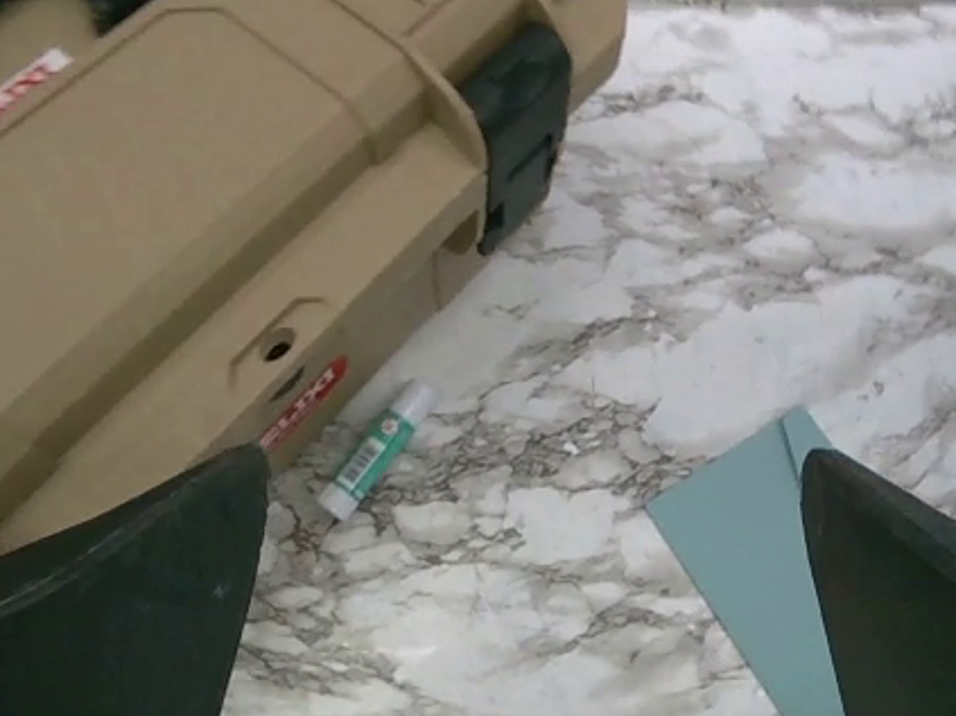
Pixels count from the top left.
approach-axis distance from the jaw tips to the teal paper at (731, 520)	15.7 cm
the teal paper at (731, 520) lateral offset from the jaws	Right: 9.1 cm
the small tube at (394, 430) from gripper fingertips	32.4 cm
